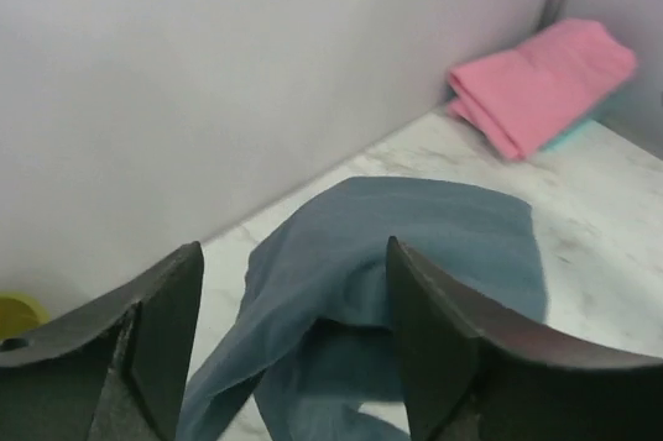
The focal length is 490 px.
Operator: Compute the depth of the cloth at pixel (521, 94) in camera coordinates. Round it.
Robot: Approximately 0.78 m
